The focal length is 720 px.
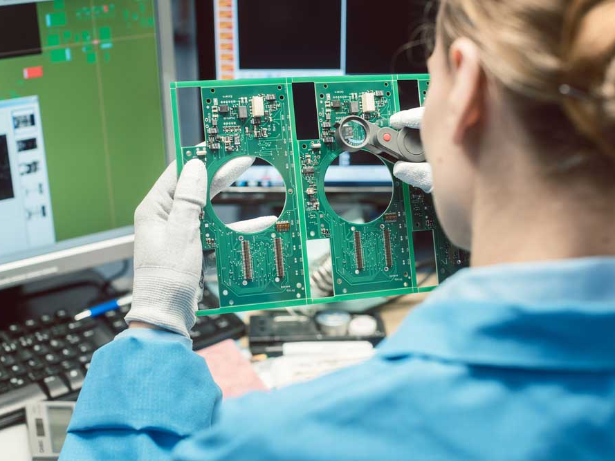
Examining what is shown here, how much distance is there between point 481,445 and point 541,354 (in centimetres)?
7

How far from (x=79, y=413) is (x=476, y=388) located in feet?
1.42

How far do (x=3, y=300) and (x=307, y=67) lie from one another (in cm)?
62

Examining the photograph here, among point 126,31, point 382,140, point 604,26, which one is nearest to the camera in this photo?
point 604,26

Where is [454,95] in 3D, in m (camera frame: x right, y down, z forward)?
(0.11, -0.10, 0.54)

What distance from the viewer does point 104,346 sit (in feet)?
2.54

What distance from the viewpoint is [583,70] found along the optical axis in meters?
0.46

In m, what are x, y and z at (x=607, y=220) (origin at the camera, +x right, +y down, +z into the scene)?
(0.22, -0.01, 0.52)

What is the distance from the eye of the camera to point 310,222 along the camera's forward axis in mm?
898

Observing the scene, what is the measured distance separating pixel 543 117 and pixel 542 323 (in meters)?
0.14

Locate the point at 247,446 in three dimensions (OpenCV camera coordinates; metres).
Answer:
(-0.04, 0.15, 0.52)

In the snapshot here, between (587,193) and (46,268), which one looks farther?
(46,268)

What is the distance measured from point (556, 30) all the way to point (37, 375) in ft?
2.65

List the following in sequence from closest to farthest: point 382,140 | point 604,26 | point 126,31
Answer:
point 604,26
point 382,140
point 126,31

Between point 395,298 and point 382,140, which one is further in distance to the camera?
point 395,298

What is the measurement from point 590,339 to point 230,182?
1.66 ft

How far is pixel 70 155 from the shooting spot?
1092 millimetres

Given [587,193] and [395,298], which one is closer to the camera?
[587,193]

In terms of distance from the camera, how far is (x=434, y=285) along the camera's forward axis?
0.93 meters

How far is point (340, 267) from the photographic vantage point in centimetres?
91

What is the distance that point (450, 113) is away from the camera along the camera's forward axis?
57cm

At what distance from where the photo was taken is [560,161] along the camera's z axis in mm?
498

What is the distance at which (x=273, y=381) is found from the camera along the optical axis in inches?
40.3
